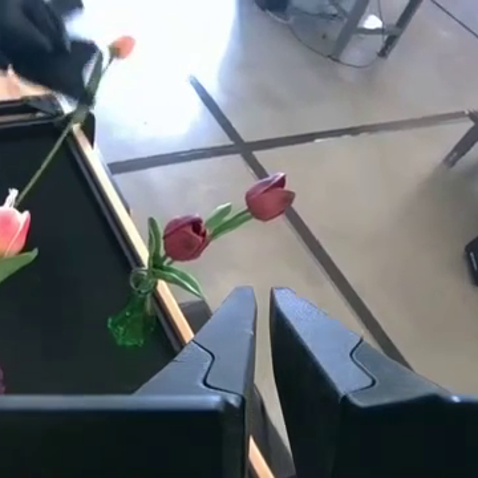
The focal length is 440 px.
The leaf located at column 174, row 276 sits 40.0 cm from the camera.
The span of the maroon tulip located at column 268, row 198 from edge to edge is 4.0 cm.
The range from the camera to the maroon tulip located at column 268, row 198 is 39.8 cm.
